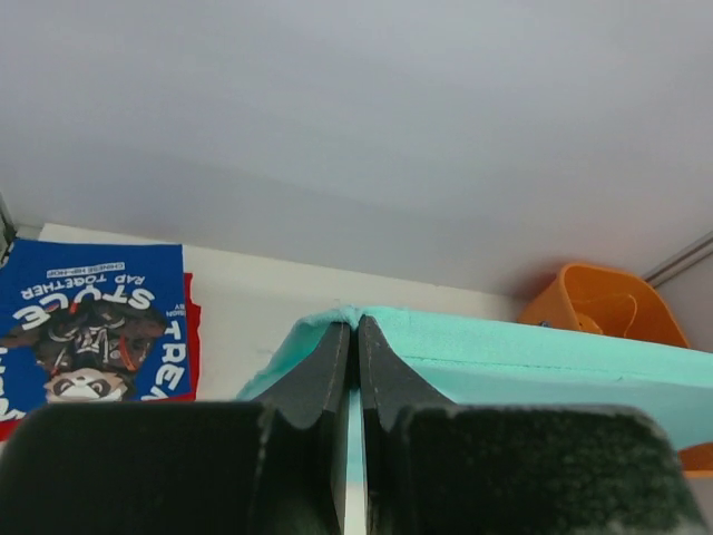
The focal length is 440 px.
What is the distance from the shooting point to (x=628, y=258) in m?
0.881

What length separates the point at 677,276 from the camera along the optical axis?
905mm

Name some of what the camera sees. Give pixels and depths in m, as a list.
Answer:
- cloth [524,362]: 0.183 m

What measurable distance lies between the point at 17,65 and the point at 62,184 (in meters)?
0.182

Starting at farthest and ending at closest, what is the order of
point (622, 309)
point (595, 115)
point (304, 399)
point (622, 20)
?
point (622, 309), point (595, 115), point (622, 20), point (304, 399)

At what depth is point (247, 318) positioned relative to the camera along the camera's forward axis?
714 mm

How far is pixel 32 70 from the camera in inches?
19.14

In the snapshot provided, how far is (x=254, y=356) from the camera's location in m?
0.680

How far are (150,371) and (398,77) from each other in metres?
0.478

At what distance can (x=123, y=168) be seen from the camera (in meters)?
0.608

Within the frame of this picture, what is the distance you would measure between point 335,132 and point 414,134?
0.107 meters

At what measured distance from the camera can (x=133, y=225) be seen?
70.5cm

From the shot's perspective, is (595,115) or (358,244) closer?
(595,115)

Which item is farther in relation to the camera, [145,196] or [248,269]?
[248,269]

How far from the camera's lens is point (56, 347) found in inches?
21.30

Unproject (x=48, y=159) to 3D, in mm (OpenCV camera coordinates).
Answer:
(-422, -155, 586)

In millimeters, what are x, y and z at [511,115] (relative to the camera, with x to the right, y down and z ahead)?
(203, -211, 577)

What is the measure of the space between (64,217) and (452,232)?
636mm
